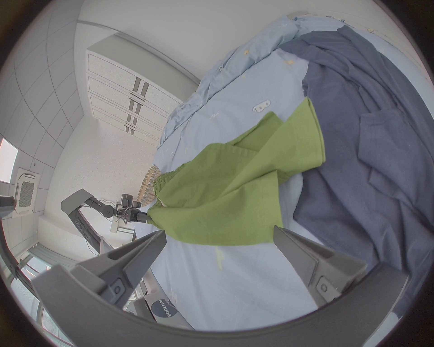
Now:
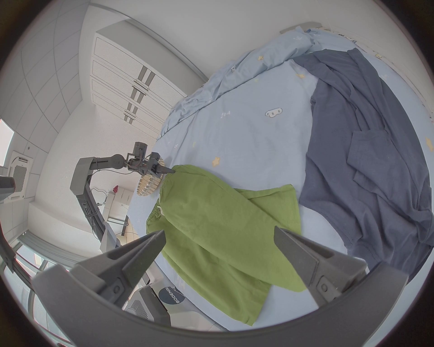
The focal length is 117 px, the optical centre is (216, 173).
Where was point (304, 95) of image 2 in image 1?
[295, 81]
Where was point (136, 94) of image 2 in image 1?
[134, 105]
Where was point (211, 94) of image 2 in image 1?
[202, 97]
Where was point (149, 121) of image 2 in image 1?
[150, 131]
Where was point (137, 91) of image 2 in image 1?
[135, 103]
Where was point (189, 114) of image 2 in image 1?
[184, 120]
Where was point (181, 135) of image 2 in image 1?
[176, 143]
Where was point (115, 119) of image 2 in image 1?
[116, 131]
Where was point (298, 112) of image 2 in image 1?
[289, 101]
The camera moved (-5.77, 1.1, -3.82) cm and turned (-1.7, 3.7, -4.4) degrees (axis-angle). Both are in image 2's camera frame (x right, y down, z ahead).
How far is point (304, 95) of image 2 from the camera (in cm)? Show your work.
In image 1: (295, 81)
Lens distortion: too large to triangulate
Depth by eye: about 24.2 cm
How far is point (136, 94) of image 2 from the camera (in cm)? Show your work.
In image 1: (134, 105)
Lens distortion: too large to triangulate
Depth by eye: about 125.5 cm
